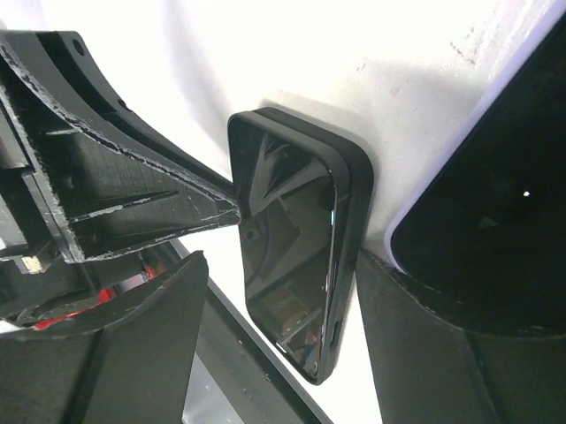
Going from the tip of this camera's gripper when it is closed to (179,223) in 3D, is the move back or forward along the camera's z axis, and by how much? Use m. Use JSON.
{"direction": "forward", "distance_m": 0.027}

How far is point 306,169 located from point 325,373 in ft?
0.407

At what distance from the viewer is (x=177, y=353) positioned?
0.108m

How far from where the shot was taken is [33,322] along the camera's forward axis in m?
0.347

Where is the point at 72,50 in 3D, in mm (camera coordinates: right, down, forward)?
(-98, -77, 158)

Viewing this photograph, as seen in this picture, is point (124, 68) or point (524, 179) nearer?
point (524, 179)

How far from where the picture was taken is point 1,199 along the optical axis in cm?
14.0

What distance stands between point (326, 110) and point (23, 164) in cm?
12.7

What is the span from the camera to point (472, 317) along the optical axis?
77 mm

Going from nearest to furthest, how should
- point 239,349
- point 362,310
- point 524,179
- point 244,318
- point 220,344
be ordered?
point 524,179, point 362,310, point 244,318, point 239,349, point 220,344

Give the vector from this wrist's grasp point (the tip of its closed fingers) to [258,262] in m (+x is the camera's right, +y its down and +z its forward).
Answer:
(-0.013, 0.008, 0.045)

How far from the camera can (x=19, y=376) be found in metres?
0.048

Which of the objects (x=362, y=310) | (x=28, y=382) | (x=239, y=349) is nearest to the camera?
(x=28, y=382)

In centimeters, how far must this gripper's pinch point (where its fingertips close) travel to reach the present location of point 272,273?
3.8

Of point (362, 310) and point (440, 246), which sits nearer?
point (440, 246)

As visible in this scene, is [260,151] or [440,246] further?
[260,151]

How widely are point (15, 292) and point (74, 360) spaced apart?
340mm

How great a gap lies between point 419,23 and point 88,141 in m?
0.137

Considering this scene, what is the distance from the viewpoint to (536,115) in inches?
3.06

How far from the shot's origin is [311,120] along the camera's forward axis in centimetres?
14.6

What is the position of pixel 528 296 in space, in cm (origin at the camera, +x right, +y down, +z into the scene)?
(6.6, 2.2, 9.3)

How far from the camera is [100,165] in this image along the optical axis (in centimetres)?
15.7

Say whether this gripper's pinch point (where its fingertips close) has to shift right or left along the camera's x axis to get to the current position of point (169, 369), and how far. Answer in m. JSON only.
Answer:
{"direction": "left", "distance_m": 0.032}

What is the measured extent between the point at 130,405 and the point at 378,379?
0.078m

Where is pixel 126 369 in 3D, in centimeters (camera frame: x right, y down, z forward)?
(-3.4, 3.3, 7.3)

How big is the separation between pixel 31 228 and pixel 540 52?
19.0 centimetres

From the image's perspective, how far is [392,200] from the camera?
0.129 meters
